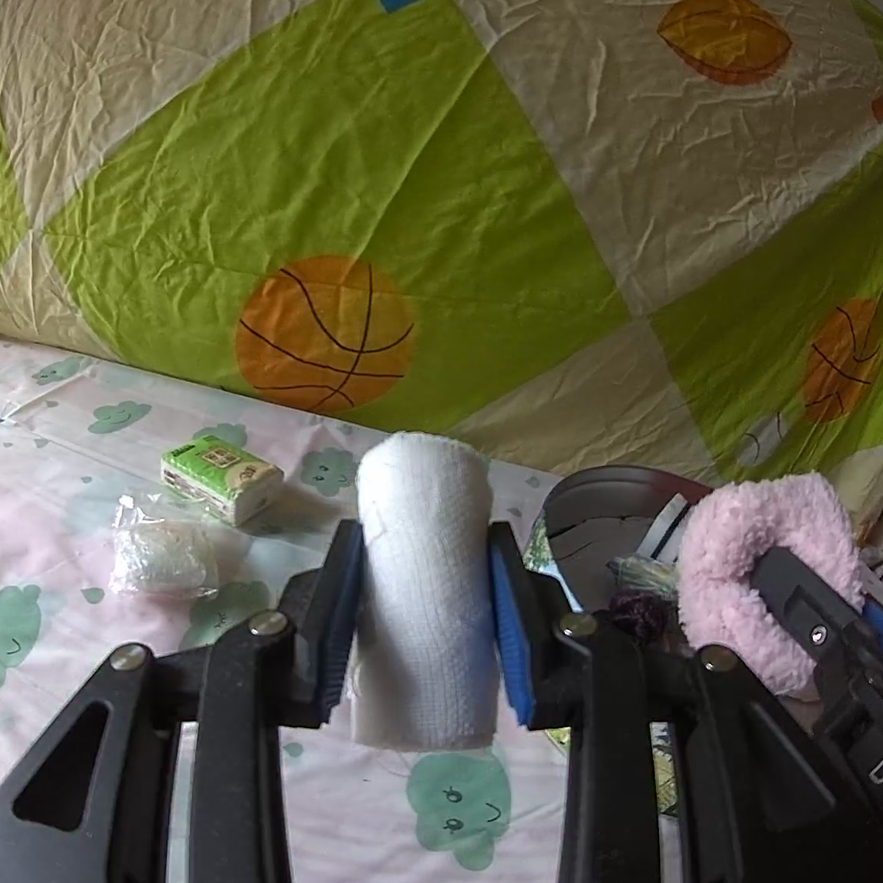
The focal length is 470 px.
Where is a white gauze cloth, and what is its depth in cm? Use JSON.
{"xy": [426, 678], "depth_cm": 8.6}
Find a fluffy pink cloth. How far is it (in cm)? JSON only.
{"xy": [799, 514], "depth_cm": 11.3}
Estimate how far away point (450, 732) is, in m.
0.082
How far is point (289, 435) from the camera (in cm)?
38.7
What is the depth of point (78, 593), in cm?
17.8
